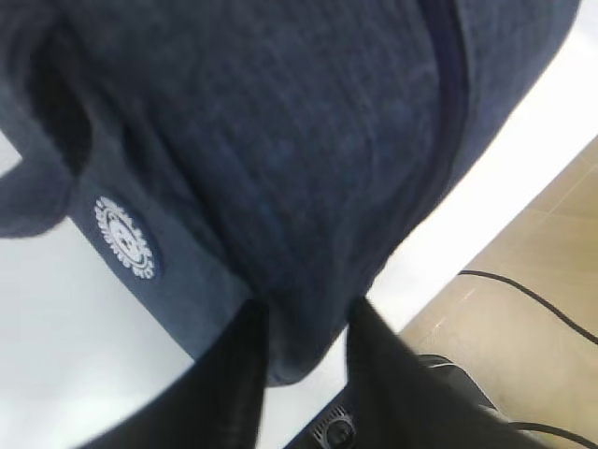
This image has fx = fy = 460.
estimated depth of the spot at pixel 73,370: 21.0 cm
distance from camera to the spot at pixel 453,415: 6.9 cm
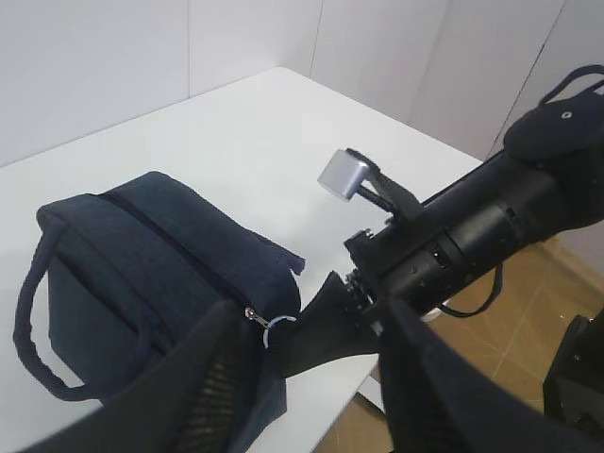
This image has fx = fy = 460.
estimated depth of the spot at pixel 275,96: 93.3 cm
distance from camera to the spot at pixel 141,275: 32.3 cm
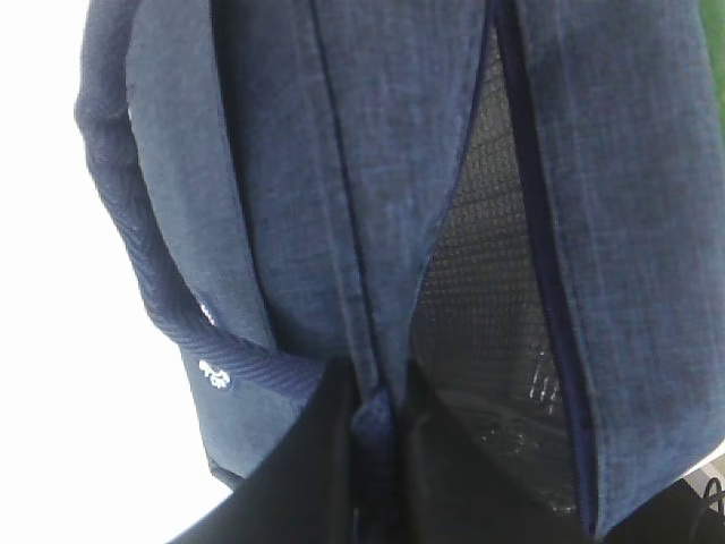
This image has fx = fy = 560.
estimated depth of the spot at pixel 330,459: 7.9 cm
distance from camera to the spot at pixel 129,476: 30.4 cm
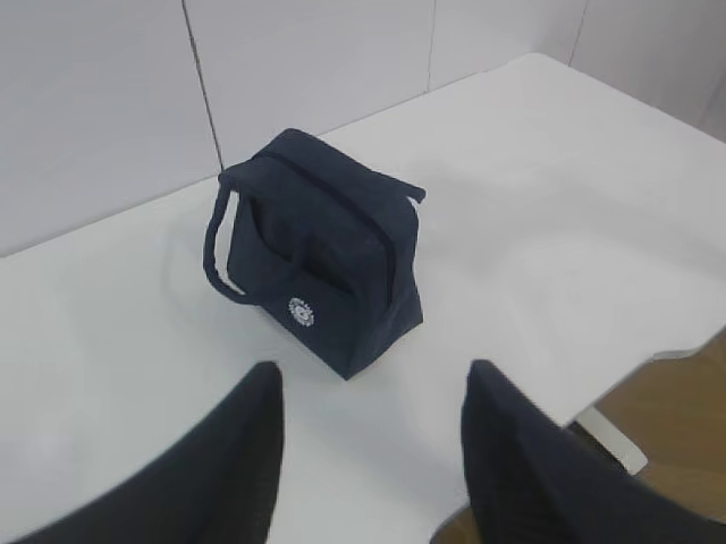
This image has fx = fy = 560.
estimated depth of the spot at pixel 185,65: 68.7 cm
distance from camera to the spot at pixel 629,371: 58.6 cm
